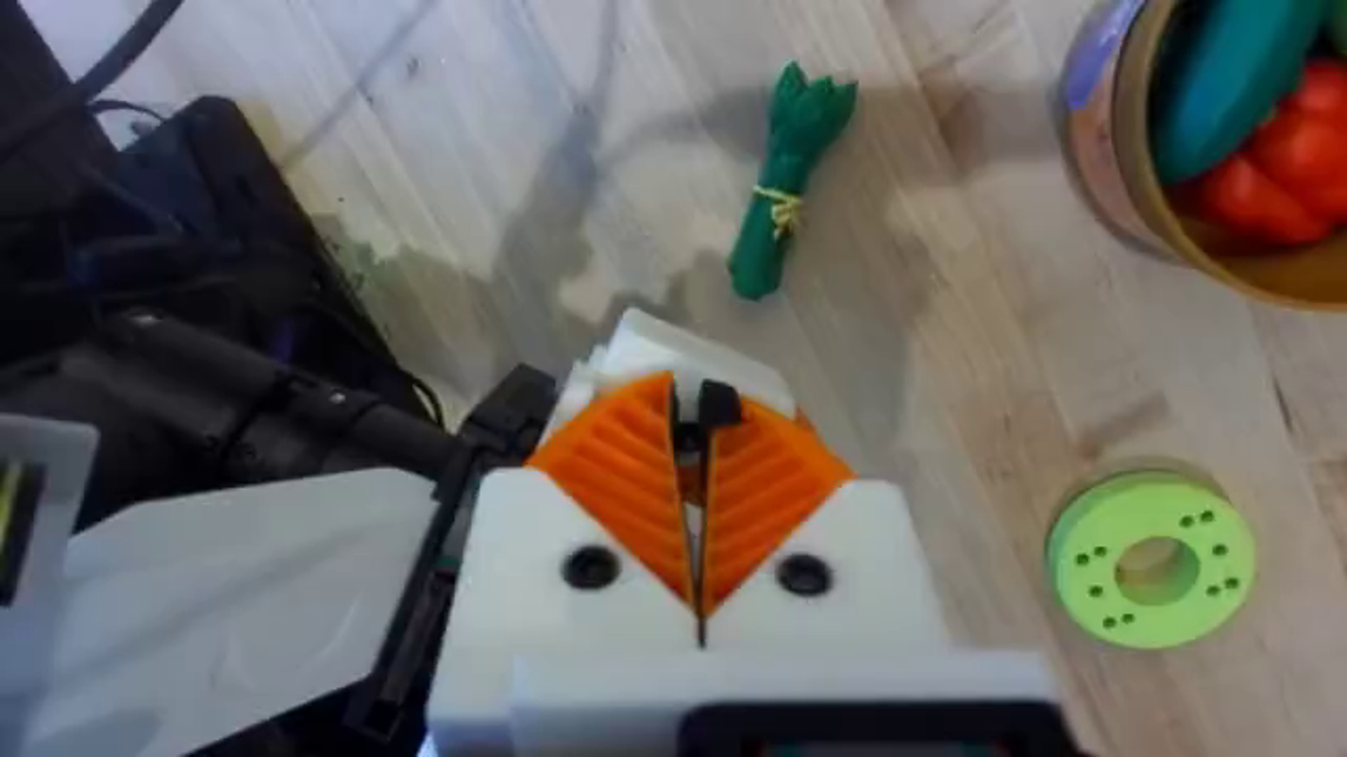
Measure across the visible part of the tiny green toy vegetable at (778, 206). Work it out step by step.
True span: about 9.8 cm
Edges: (749, 299), (821, 75)
Span in the image = sqrt((821 - 749)^2 + (299 - 75)^2) = 235 px
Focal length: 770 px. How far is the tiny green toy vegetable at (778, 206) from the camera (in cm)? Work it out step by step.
Depth = focal length * true span / span in the image = 770 * 9.8 / 235 = 32.1 cm
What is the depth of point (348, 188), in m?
0.379
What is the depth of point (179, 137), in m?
0.369
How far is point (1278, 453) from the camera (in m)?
0.362
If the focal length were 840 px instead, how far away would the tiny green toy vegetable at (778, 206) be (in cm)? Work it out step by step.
Depth = focal length * true span / span in the image = 840 * 9.8 / 235 = 35.0 cm
